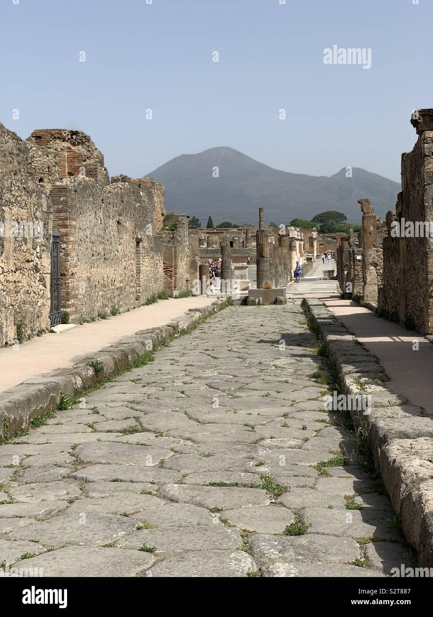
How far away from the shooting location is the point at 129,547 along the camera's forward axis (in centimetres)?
286

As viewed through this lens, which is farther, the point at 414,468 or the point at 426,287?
the point at 426,287

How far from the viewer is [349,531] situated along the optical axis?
10.0 feet

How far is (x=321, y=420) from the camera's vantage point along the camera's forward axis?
17.4 feet

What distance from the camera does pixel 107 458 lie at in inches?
168

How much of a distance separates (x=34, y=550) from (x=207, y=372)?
16.0ft

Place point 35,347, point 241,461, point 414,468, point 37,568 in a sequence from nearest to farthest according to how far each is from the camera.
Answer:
point 37,568
point 414,468
point 241,461
point 35,347

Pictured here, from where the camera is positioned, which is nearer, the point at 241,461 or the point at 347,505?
the point at 347,505

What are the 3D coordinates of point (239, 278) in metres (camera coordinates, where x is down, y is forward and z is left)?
(-1.60, 35.38, -1.21)

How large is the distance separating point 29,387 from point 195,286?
2044 centimetres

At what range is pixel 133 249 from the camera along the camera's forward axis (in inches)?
696

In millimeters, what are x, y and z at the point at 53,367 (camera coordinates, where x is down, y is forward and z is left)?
(636, 7277, 1768)

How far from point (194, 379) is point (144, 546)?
436 centimetres

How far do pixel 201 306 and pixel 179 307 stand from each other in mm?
621

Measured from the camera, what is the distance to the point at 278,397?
6.22 m

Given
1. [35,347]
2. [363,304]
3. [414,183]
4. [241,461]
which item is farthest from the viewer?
[363,304]

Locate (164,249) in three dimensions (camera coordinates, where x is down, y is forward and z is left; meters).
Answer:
(-2.01, 22.77, 1.77)

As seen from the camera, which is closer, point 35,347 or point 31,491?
point 31,491

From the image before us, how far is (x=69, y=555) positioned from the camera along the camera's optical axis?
2764mm

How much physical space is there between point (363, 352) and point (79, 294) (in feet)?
21.5

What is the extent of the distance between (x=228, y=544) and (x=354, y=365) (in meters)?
4.12

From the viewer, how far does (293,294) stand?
25.4 metres

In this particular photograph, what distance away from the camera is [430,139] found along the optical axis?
32.0 ft
